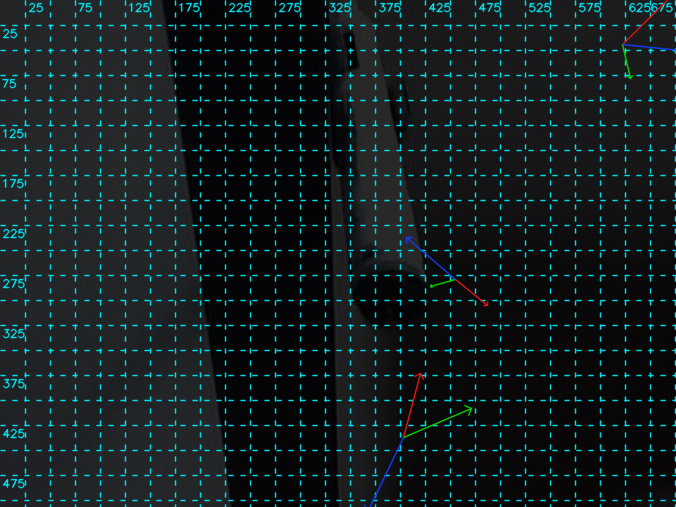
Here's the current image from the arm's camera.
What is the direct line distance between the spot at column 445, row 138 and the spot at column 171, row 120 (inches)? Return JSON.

{"value_in": 54.8}

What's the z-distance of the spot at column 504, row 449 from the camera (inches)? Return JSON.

{"value_in": 44.6}

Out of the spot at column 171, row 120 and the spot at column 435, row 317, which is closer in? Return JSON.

{"value": "spot at column 171, row 120"}

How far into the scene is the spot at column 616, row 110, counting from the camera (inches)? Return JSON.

{"value_in": 65.4}

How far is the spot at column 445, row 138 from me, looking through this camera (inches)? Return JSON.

{"value_in": 63.1}

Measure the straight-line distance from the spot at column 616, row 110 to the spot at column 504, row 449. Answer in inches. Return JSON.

{"value_in": 31.0}

